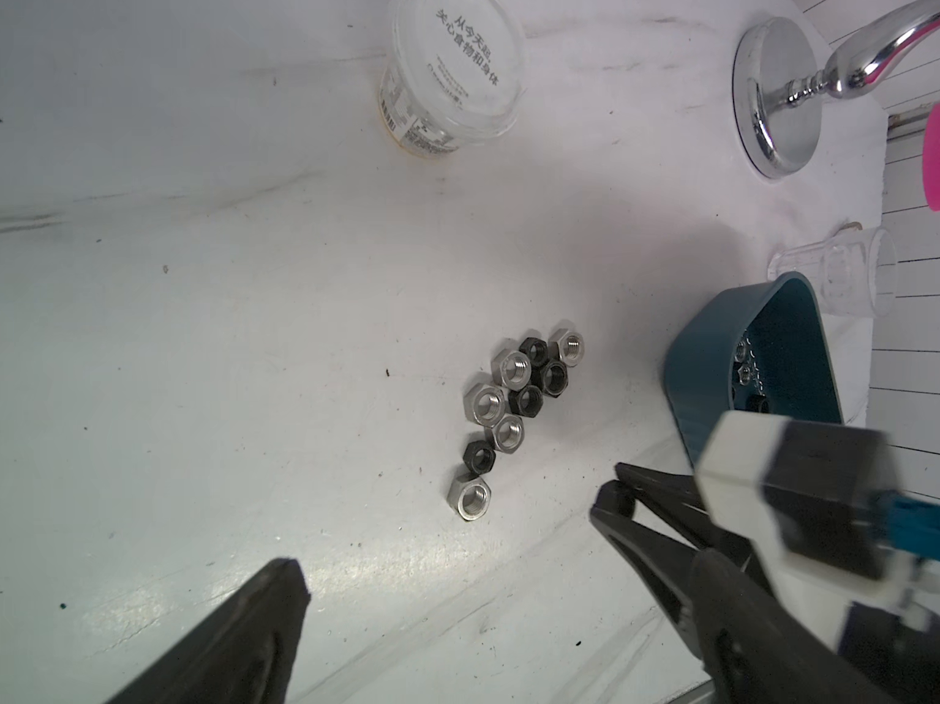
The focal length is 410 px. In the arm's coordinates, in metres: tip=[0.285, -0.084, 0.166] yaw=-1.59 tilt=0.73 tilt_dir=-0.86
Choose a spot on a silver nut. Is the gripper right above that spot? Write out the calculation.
Silver nut: at (471, 493)
Going straight down, the gripper lands at: (329, 438)
Error right in the picture: about 0.085 m
Error up in the picture: about -0.043 m
Picture right, in the arm's axes = (cos(yaw), sin(yaw)) = (cos(-1.59), sin(-1.59)) = (-0.019, -1.000)
Picture up, in the arm's axes = (-sin(yaw), cos(yaw)) = (1.000, -0.019)
Move = error right * picture right + error up * picture up = 0.085 * (-0.019, -1.000) + (-0.043) * (1.000, -0.019) = (-0.045, -0.084) m
New position = tip + move = (0.285, -0.084) + (-0.045, -0.084) = (0.240, -0.168) m
Length of the move = sqrt((-0.045)^2 + (-0.084)^2) = 0.095 m
Lined up (within 0.02 m)? 0.095 >= 0.02, so no
